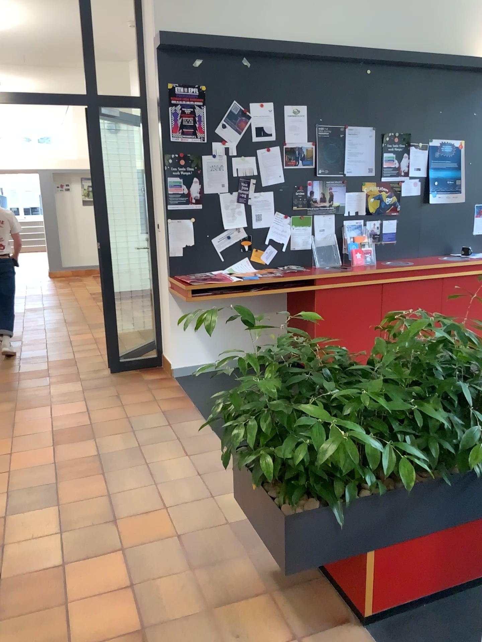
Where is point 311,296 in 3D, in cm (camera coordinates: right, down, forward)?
(61, -15, 455)

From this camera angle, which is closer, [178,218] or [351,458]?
[351,458]

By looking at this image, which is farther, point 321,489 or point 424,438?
point 424,438

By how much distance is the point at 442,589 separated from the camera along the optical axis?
6.77 ft

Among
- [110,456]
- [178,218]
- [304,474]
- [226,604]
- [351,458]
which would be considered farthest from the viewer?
[178,218]

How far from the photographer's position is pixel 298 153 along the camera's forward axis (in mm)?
4633

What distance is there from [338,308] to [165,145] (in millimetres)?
1960

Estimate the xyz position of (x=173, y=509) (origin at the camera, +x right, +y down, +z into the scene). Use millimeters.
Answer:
(-333, 976, 2672)

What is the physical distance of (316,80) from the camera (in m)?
4.57

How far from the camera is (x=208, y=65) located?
424 cm

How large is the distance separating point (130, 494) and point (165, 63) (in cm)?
316

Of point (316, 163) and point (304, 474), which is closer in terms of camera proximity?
point (304, 474)

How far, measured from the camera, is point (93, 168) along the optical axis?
4562 millimetres

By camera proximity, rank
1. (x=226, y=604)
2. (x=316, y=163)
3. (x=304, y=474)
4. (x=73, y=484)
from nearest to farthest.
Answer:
1. (x=304, y=474)
2. (x=226, y=604)
3. (x=73, y=484)
4. (x=316, y=163)

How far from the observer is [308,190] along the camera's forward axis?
4746 millimetres

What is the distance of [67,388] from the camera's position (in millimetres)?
4414

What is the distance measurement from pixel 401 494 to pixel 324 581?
597 millimetres

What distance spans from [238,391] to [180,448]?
1559mm

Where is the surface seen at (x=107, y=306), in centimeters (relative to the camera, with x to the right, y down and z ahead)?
(-116, -7, 470)

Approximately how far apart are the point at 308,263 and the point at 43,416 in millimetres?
2543

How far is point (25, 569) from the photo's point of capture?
227 centimetres

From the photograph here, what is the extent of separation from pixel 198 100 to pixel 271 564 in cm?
345

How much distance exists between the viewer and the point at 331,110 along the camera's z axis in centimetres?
468
